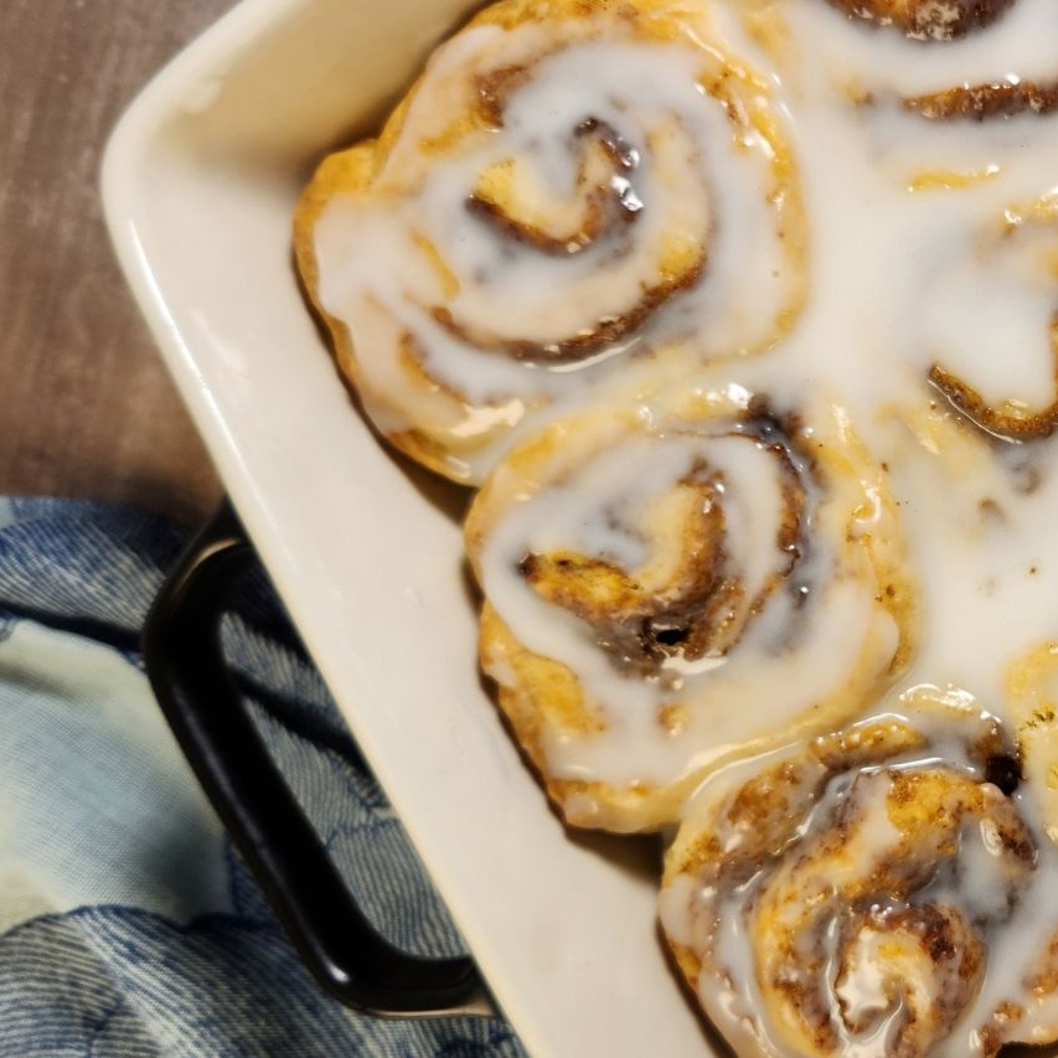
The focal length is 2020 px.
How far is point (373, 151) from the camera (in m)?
0.352
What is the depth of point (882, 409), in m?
0.345
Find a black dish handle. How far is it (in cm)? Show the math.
Location: (272, 799)
Endpoints: (166, 581), (396, 1013)
Size in the image = sqrt((396 - 166)**2 + (1013 - 581)**2) = 489 px
Real size ~ 8.5 cm
Depth = focal length * real size / size in the image = 2020 * 8.5 / 489 = 35.1 cm
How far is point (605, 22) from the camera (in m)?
0.341
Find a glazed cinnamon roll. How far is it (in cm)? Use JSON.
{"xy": [889, 897], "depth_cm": 33.4}
